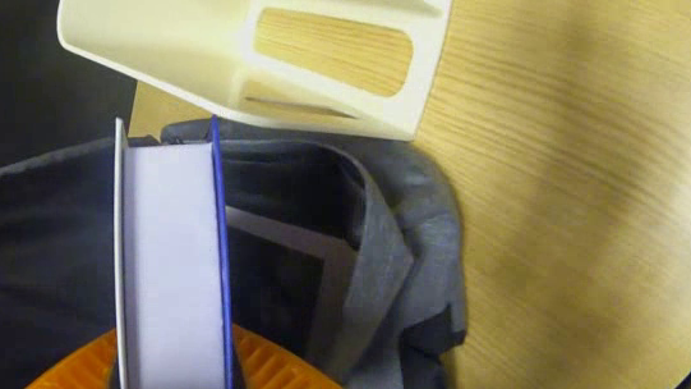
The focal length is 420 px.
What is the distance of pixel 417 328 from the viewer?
0.736 feet

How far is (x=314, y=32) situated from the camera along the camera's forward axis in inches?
11.80

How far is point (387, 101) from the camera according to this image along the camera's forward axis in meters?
0.266

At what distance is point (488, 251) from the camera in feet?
0.742

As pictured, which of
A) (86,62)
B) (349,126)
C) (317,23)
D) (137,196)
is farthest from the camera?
(86,62)

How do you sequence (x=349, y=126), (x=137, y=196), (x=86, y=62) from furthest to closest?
(x=86, y=62)
(x=349, y=126)
(x=137, y=196)

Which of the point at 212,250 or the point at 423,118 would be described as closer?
the point at 212,250

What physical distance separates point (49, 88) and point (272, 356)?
0.522m

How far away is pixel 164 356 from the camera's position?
0.346 ft

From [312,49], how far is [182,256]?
0.240 m

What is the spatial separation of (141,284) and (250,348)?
0.045 meters

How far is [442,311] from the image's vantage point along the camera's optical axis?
8.78 inches

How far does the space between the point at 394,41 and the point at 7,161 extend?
1.717ft

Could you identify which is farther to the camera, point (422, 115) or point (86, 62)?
point (86, 62)

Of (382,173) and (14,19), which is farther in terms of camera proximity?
(14,19)

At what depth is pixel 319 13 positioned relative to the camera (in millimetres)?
292

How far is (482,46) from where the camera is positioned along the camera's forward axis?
0.715 ft

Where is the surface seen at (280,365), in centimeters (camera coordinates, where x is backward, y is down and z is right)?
(-11.8, 6.0, -1.5)

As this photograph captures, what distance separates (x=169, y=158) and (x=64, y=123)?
483mm

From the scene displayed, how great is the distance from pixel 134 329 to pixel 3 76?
0.495 meters

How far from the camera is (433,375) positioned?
0.219 metres

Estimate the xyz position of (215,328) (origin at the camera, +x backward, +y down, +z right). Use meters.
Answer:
(-0.115, 0.047, -0.036)

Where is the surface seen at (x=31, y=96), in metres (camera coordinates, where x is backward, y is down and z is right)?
(-0.406, -0.149, -0.403)
